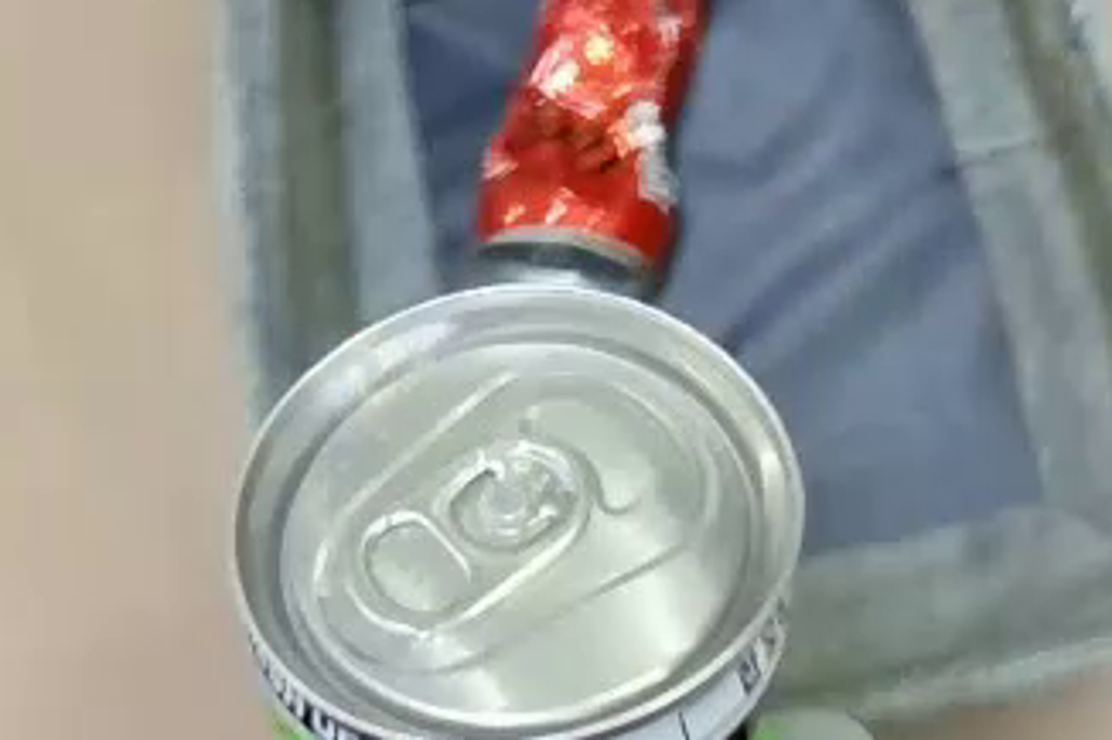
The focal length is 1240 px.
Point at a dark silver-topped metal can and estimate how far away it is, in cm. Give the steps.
Position in the image: (516, 560)
Opposite edges: (238, 580), (745, 720)
Size in the image = √((745 − 238)² + (720 − 580)²) = 526 px
Actual size ≈ 5.1 cm
Depth = focal length × actual size / size in the image = 1240 × 5.1 / 526 = 12.0 cm
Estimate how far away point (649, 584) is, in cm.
11.4
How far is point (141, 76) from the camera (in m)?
0.439
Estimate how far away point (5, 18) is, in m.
0.470
